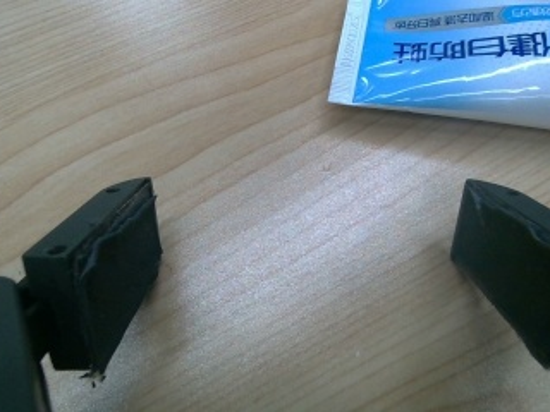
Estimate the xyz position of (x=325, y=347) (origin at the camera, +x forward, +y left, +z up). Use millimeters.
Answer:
(94, -13, -36)

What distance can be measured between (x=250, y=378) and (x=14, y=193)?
0.287ft

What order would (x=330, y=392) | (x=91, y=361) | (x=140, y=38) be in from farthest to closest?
(x=140, y=38) > (x=330, y=392) > (x=91, y=361)

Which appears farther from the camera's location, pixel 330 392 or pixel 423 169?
pixel 423 169

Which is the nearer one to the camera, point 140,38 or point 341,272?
point 341,272

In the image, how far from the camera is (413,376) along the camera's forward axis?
0.09 m

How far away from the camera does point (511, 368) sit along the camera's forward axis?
92mm

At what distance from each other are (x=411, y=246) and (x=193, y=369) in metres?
0.07

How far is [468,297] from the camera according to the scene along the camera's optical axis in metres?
0.10

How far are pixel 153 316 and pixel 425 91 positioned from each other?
0.10 m

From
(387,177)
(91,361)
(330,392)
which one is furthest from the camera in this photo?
(387,177)

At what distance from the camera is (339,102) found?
4.42 inches

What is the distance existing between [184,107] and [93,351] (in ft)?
0.28

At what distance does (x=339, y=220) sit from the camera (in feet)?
0.36

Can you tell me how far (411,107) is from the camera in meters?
0.11

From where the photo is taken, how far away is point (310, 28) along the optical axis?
140 millimetres

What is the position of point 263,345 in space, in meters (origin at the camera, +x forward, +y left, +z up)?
(0.094, 0.003, -0.036)

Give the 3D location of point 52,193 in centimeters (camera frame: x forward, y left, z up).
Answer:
(11.2, 6.6, 0.4)

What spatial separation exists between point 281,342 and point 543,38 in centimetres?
11.3

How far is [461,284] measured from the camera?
10.1cm

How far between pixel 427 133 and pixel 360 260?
0.165 feet

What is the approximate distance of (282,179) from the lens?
114mm

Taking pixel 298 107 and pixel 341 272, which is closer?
pixel 341 272
